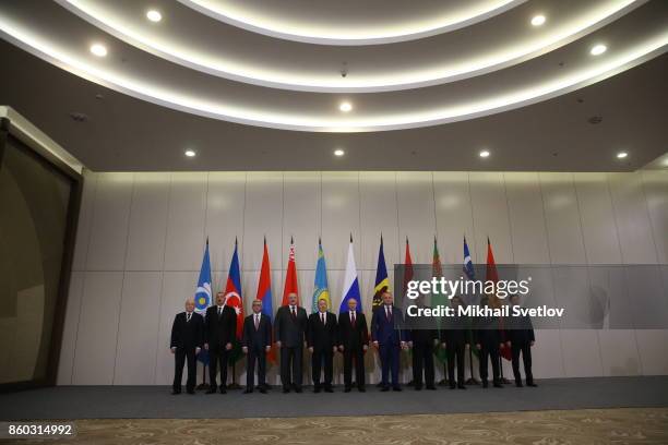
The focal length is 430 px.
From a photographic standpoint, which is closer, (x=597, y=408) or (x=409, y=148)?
(x=597, y=408)

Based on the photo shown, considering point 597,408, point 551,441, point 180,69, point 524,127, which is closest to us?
point 551,441

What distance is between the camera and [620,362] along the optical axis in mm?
7719

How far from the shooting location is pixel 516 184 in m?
8.52

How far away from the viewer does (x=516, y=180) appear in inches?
336

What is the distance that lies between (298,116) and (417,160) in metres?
2.30

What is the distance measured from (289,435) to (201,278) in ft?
14.6

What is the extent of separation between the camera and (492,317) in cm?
689

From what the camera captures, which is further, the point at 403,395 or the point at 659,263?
the point at 659,263

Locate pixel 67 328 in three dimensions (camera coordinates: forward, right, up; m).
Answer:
(7.62, -4.73, -1.89)

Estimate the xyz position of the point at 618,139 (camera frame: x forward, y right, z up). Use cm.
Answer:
(680, 450, 132)

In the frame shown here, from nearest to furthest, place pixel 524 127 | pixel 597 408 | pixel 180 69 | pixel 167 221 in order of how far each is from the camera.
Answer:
pixel 597 408, pixel 180 69, pixel 524 127, pixel 167 221

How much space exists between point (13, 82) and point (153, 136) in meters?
1.85

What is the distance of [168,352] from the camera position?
753 centimetres

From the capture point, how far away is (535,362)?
25.1 feet

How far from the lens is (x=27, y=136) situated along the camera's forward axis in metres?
6.63

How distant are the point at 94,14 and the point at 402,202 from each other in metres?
5.68

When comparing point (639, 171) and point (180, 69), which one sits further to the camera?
point (639, 171)

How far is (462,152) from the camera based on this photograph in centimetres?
725

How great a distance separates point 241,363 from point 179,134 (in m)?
3.95

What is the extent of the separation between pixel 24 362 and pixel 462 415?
21.2 feet

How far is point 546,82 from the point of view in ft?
19.1

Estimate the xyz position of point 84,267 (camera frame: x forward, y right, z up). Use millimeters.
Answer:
(7902, -4589, -833)
